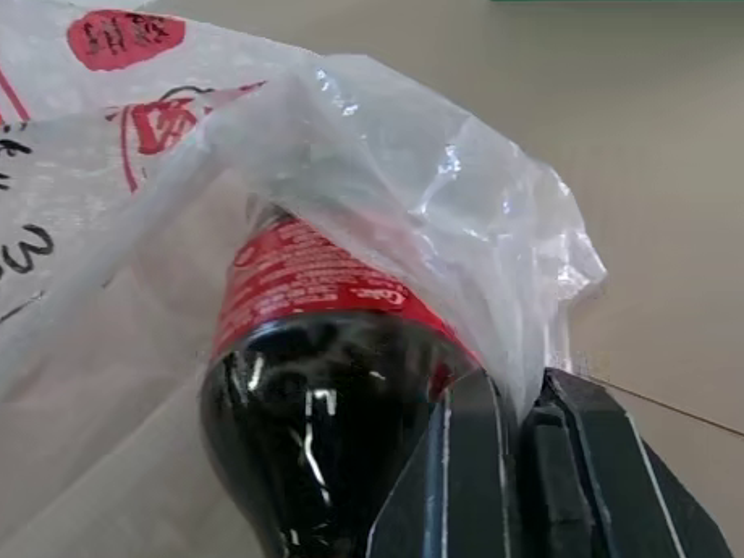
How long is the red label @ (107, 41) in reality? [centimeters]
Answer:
roughly 3.2 centimeters
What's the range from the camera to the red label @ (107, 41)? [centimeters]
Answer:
roughly 18.2 centimeters
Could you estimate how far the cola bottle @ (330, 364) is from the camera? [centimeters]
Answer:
roughly 10.9 centimeters
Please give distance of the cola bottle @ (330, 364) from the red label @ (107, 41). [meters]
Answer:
roughly 0.138 meters
